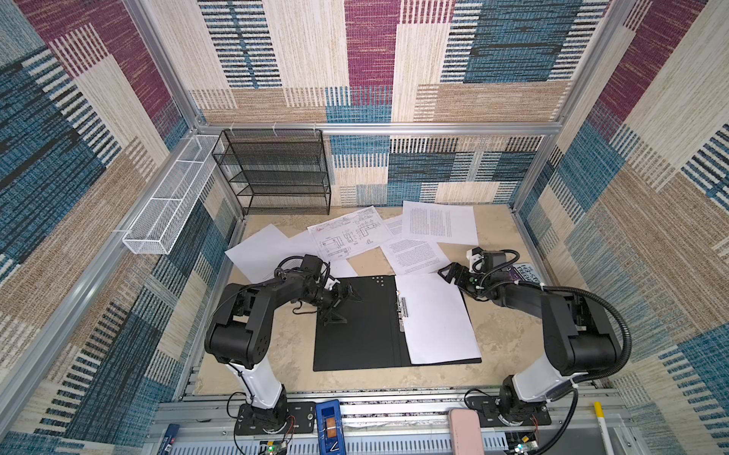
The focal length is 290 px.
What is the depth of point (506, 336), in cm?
88.5
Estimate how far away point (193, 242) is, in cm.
93.8
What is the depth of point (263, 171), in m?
1.126
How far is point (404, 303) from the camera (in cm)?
92.9
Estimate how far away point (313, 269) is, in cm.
81.0
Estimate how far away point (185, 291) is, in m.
0.888
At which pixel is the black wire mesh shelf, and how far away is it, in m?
(270, 171), 1.128 m
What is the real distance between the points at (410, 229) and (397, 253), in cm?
13.3
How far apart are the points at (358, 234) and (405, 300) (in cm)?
33.4
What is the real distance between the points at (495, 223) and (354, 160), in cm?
62.2
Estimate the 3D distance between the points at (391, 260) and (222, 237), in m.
0.672
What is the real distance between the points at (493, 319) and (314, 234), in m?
0.714
